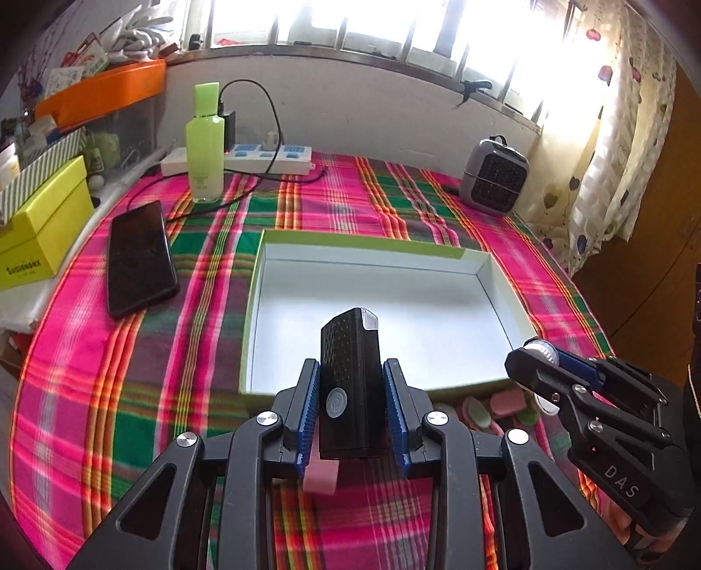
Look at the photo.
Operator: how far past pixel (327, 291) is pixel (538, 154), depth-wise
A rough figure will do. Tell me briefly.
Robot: 311 millimeters, approximately.
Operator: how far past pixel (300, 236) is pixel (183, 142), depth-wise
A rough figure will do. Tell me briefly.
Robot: 212 millimeters, approximately.
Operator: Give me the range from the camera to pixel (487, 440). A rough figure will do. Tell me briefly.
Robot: Somewhere near 69 millimeters.
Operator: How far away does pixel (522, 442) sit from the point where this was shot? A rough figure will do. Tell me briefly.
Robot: Approximately 60 millimeters.
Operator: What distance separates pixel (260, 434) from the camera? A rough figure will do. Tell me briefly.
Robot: Approximately 70 millimeters.
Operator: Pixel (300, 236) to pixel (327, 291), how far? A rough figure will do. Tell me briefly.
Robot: Close to 54 millimeters.
